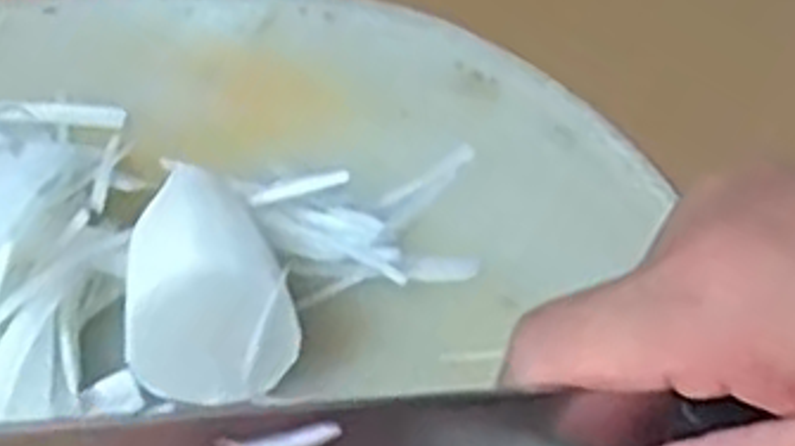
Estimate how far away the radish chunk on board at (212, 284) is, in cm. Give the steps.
Edge pixels: (196, 166), (196, 405)
Real size ≈ 6.0 cm
Size in the image = 405 − 166 = 239 px
Focal length ≈ 1320 px
Distance = focal length × real size ÷ size in the image = 1320 × 6.0 ÷ 239 = 33.1 cm
